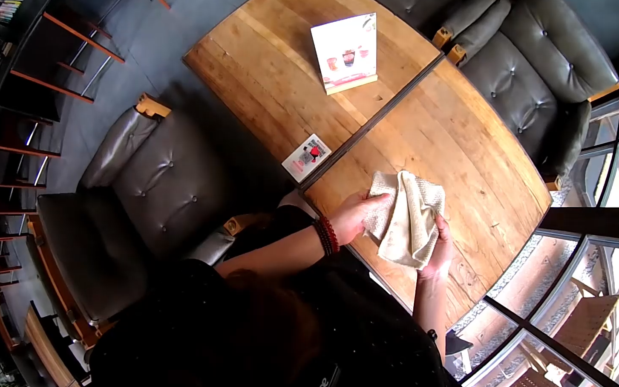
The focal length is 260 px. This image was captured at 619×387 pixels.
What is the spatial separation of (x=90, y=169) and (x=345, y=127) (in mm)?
1092

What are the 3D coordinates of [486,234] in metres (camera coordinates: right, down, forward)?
(0.521, 0.124, 0.639)

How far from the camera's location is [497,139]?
63.9cm

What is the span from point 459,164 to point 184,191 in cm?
99.1

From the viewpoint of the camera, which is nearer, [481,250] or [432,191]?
[432,191]

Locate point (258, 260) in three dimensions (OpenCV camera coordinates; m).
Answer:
(-0.075, 0.099, 0.377)

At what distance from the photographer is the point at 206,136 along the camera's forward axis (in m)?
1.048

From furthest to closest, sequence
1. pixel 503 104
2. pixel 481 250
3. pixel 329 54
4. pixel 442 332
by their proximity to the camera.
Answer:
1. pixel 503 104
2. pixel 481 250
3. pixel 329 54
4. pixel 442 332

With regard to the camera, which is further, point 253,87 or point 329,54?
point 253,87

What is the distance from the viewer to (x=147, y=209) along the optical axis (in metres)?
0.970

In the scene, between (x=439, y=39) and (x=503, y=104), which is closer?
(x=439, y=39)

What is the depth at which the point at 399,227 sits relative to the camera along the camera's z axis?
42.8 centimetres

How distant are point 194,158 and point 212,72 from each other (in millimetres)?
406

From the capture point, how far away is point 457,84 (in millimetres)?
658

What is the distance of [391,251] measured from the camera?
427 millimetres

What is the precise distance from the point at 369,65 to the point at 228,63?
424 mm

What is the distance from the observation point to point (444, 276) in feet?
1.338

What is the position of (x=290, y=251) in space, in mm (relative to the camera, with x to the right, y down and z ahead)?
(-28, 88, 388)

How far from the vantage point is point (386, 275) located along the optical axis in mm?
659

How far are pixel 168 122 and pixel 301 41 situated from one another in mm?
677

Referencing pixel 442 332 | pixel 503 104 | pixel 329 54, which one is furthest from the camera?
pixel 503 104

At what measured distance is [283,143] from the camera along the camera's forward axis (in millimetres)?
696

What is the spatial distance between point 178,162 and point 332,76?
726 mm
